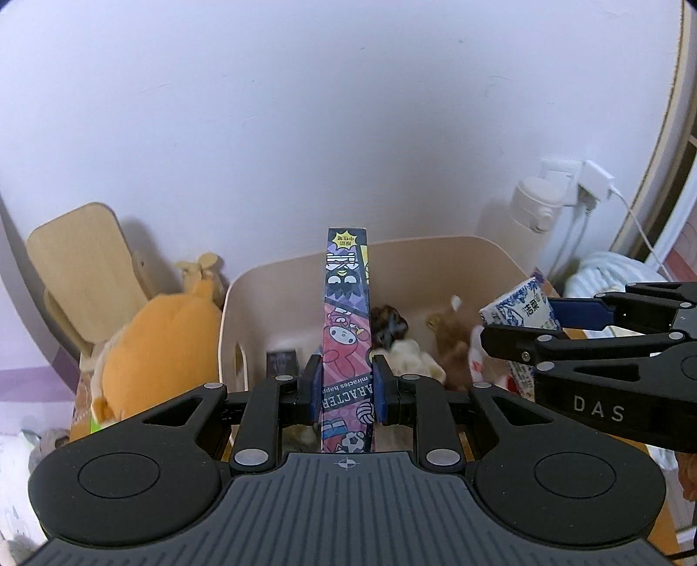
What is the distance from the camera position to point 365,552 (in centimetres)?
3.8

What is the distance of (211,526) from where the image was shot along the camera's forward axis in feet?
0.132

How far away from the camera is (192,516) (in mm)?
41

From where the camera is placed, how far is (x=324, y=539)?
0.132 feet

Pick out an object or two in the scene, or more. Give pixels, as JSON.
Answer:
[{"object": "cartoon box", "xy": [346, 314]}]

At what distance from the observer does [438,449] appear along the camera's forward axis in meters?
0.064

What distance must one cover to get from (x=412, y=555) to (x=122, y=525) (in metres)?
0.050

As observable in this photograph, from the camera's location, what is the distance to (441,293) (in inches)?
16.73

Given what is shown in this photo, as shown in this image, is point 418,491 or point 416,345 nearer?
point 418,491

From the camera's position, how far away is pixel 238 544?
0.038 meters

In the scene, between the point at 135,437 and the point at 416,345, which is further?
the point at 416,345

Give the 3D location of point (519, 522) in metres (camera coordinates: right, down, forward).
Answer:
(0.030, 0.040, 0.039)

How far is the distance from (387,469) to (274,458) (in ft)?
0.078

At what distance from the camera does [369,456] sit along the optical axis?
0.066 metres

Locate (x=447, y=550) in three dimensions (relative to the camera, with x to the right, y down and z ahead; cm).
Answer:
(1.6, 4.1, 3.7)

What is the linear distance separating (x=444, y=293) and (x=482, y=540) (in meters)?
0.406

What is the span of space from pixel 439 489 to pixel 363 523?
1.6cm

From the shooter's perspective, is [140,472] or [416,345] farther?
[416,345]
